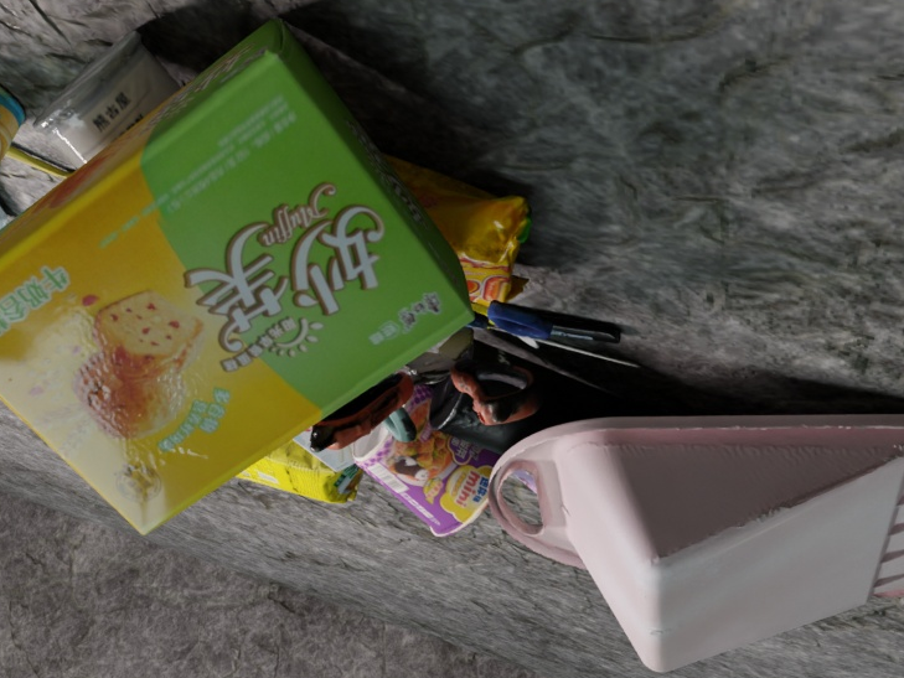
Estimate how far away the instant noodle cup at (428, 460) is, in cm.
93.1
